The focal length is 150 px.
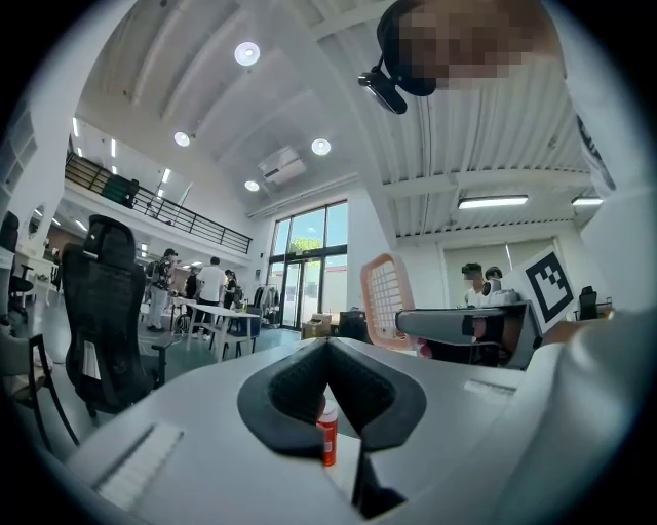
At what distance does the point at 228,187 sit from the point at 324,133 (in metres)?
4.656

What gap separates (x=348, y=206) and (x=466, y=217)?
3272 mm

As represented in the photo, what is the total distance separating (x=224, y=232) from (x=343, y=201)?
4.883m

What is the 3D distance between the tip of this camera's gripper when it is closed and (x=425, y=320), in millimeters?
78

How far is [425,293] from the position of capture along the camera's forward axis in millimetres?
3250

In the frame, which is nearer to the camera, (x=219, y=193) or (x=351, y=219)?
(x=351, y=219)

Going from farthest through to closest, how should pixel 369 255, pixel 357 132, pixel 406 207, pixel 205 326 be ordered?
pixel 369 255 > pixel 406 207 > pixel 205 326 > pixel 357 132

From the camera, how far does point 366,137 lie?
1296mm

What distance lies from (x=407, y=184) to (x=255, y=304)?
18.895 feet

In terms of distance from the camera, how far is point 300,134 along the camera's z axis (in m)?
3.867

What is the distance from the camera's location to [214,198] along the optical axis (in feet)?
16.800

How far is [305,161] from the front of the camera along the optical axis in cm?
462.3

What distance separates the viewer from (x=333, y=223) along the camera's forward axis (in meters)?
5.342

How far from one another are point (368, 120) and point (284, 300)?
216.82 inches

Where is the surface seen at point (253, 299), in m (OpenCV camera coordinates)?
(-3.065, 1.537, 5.837)

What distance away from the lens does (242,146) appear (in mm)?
4185

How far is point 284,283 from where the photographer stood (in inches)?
222.69

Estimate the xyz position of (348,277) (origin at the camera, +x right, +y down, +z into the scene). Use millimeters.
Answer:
(542, 417, 4196)

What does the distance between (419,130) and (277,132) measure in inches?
175.93

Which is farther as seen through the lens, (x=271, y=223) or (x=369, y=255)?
(x=271, y=223)

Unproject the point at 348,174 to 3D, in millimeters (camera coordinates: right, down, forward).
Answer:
(639, -2826, 4593)

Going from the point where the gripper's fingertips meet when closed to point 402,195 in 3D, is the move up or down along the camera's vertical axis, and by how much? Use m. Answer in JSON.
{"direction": "up", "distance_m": 1.007}

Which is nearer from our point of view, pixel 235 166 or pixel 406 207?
pixel 406 207

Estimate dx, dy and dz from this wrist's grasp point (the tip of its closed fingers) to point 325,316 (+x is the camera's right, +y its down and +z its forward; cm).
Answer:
(-8.2, 141.1, 393.5)

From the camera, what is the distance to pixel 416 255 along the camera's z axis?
11.606 ft

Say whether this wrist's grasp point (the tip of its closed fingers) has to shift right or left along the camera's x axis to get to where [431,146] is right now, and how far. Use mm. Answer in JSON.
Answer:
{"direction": "right", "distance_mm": 1152}

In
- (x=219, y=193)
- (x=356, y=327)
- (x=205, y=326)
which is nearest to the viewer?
(x=205, y=326)
